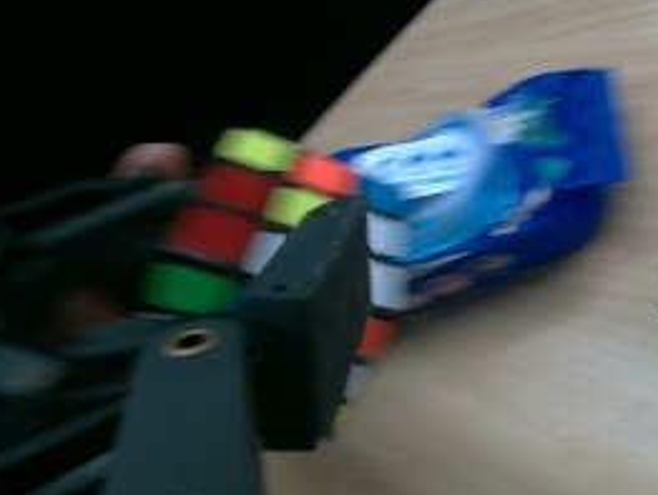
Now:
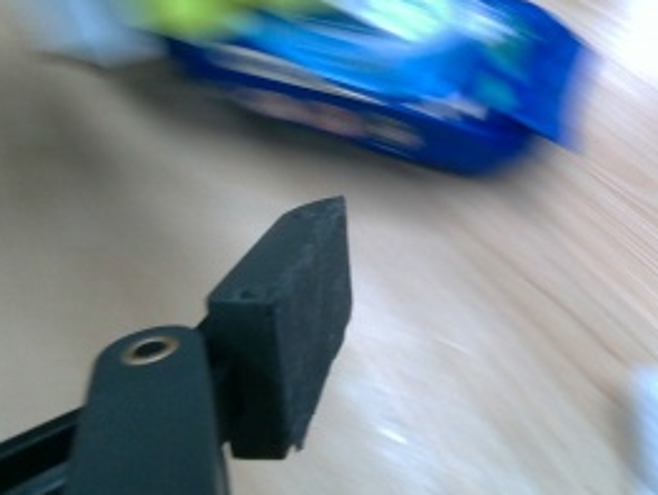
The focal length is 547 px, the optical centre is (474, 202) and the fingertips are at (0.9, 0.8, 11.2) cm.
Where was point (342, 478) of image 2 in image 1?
out of view
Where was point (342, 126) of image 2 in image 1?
[459, 284]
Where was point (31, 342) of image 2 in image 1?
out of view
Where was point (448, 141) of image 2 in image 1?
[532, 243]
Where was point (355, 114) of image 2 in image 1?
[456, 273]
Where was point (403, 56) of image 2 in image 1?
[465, 200]
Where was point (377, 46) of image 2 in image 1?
[444, 206]
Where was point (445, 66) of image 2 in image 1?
[500, 180]
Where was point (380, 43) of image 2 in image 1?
[445, 203]
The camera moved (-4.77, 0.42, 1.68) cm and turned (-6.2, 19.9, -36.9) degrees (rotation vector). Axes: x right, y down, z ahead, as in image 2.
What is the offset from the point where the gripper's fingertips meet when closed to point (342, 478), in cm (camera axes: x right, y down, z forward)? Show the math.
In image 1: out of view, so can't triangulate
Depth by eye ≈ 15.4 cm
Right of the camera = (x - centre x) * depth / focal length = (342 - 474) * 15.4 / 547 = -3.7 cm
Down from the camera = (y - centre y) * depth / focal length = (478 - 202) * 15.4 / 547 = 7.8 cm
Offset = (right, down, depth) - fingertips = (-3.7, 7.8, 15.4) - (0.9, 0.8, 11.2) = (-4.6, 7.0, 4.2) cm
Is that point where the fingertips would close? no
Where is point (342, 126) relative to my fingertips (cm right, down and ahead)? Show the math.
In image 1: (459, 284)
Lens distortion: small
With the camera's turn undone = (459, 284) rotated by (6.2, -19.9, 36.9) degrees = (241, 142)
Disparity in x = 241 - 342 = -101 px
Pixels from centre = 241 - 474 = -233 px
Depth = (focal length * move right - pixels from centre * move ahead) / disparity = (547 * (-4.77) - (-233) * 1.68) / (-101) = (-2609.19 - (-391.44)) / (-101) = -2217.75 / (-101) = 22.0 cm
Right of the camera = (x - centre x) * depth / focal length = (342 - 474) * 22.0 / 547 = -5.3 cm
Down from the camera = (y - centre y) * depth / focal length = (126 - 202) * 22.0 / 547 = -3.1 cm
Offset = (right, down, depth) - fingertips = (-5.3, -3.1, 22.0) - (0.9, 0.8, 11.2) = (-6.2, -3.9, 10.8) cm
Is that point where the fingertips would close? no
